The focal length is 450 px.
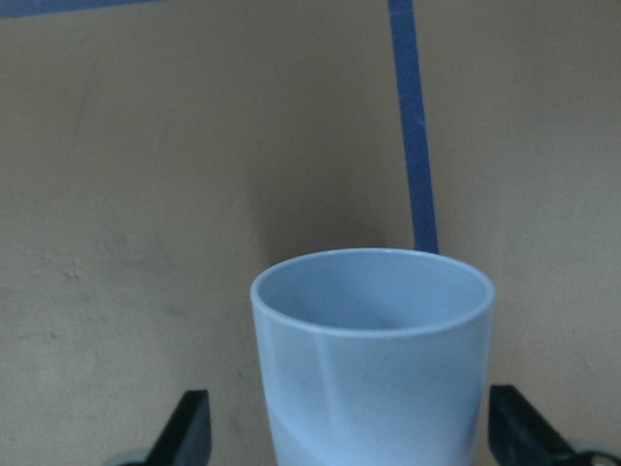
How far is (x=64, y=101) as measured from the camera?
168 mm

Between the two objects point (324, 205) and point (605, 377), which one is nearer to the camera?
point (324, 205)

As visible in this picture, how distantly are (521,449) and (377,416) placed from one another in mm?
40

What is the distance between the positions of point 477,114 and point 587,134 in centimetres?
5.0

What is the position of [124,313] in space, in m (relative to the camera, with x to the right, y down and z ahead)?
(-0.075, 0.032, 0.181)

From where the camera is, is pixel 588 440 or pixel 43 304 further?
pixel 588 440

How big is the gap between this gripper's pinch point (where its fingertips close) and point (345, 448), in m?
0.03

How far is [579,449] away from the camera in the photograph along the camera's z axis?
21.2 cm

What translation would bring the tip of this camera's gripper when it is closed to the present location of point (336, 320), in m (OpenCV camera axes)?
(-0.002, -0.023, 0.020)

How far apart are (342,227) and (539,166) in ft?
0.29

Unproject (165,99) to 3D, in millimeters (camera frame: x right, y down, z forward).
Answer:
(-56, -52, 172)

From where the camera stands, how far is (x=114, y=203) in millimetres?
175

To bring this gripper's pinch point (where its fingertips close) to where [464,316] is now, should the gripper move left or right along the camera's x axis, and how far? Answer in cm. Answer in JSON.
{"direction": "right", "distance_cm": 3.6}

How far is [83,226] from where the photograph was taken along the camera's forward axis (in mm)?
175

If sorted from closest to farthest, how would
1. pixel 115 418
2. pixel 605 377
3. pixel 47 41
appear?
pixel 47 41 → pixel 115 418 → pixel 605 377

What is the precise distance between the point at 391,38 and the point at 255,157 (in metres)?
0.07

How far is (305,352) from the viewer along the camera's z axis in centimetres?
12.5

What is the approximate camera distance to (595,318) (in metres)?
0.20

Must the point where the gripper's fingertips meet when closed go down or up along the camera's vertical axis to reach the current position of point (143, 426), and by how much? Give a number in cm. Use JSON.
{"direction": "down", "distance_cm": 2.3}

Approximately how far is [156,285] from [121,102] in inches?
2.84

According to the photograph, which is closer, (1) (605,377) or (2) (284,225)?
(2) (284,225)

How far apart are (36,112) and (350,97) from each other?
11.9 cm

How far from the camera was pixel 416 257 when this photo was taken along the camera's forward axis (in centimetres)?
18.0

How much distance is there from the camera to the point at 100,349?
0.18m

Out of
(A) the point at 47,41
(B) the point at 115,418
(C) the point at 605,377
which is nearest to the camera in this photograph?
(A) the point at 47,41

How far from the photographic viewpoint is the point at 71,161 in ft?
0.56

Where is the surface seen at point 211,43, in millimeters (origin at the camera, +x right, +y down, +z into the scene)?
(-38, -73, 171)
